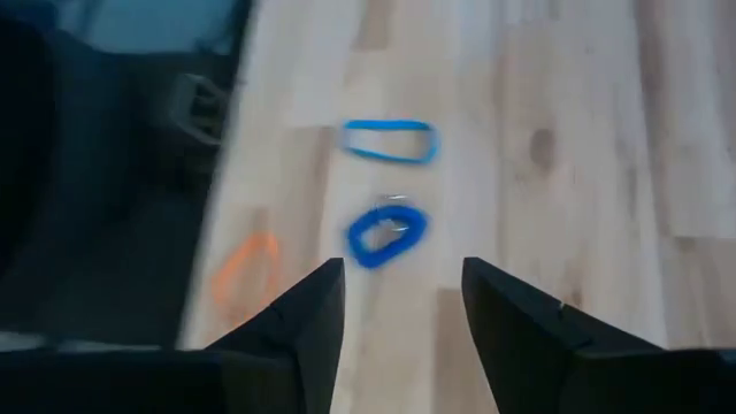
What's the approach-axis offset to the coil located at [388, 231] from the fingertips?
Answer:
146 millimetres.
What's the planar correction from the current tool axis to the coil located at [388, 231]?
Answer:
Left 2 millimetres, down 54 millimetres.
